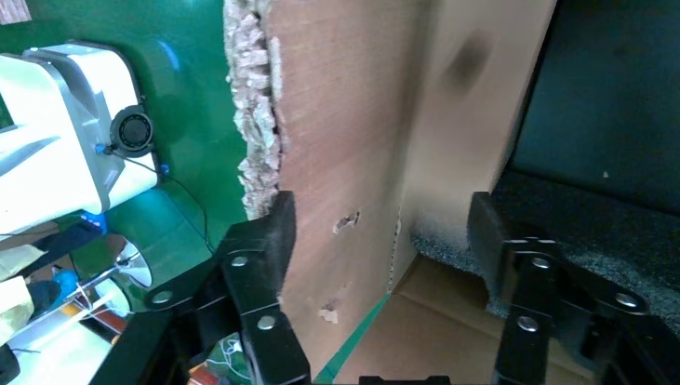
Compute the norm of the vector from the spot at 99,153 to the spot at 332,71.
(a) 175.2cm (b) 371.4cm
a

Give the depth of the spot at 231,2 relative to the camera.
(a) 8.6cm (b) 5.9cm (c) 12.5cm (d) 4.1cm
c

Kindly provide the distance between the foam seen at 634,238 and the spot at 231,2.
(a) 13.8cm (b) 65.0cm (c) 30.0cm (d) 141.0cm
c

Please report the distance between the lens and the spot at 118,136.
(a) 356.7cm (b) 165.7cm (c) 243.1cm (d) 112.9cm
b

